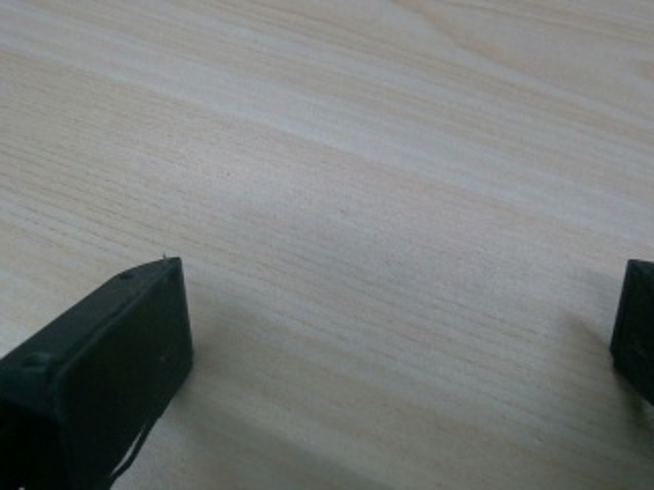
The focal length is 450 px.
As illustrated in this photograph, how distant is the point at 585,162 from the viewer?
4.56 inches

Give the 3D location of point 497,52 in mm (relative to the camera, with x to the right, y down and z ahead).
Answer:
(54, -62, 137)

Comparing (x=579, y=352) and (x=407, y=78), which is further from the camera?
(x=407, y=78)

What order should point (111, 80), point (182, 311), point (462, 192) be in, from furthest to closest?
point (111, 80)
point (462, 192)
point (182, 311)

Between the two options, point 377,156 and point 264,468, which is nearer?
point 264,468

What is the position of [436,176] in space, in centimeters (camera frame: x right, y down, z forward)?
(2.9, -1.8, 11.7)

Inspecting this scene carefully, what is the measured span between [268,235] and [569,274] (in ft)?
0.24

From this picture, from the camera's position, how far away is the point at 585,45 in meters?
0.14

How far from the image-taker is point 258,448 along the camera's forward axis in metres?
0.09

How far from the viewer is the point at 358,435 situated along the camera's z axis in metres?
0.09

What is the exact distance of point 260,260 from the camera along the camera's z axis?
10.9 cm

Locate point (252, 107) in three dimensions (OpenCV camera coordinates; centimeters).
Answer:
(-2.1, -4.0, 13.2)

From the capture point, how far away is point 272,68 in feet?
0.46

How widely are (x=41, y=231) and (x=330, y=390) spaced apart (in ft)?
0.27

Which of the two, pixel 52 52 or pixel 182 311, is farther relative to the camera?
pixel 52 52

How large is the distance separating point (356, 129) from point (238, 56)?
48 mm

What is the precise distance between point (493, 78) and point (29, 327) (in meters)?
0.14

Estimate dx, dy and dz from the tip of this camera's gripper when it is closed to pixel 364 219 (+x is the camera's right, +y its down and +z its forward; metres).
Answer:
(-0.008, -0.013, 0.001)

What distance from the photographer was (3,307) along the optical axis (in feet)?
0.35

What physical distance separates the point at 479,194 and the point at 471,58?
0.170 feet

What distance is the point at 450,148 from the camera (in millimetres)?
121

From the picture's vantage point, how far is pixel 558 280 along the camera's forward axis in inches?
3.98

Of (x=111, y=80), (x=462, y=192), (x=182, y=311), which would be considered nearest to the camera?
(x=182, y=311)

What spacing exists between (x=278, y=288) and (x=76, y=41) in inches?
4.44

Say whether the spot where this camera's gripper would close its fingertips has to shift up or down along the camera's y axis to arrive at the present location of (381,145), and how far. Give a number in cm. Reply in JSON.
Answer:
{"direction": "up", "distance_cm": 3.4}

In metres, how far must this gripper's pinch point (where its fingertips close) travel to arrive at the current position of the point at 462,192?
0.03

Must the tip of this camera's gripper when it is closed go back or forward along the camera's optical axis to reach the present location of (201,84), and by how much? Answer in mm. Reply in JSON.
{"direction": "forward", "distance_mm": 26}
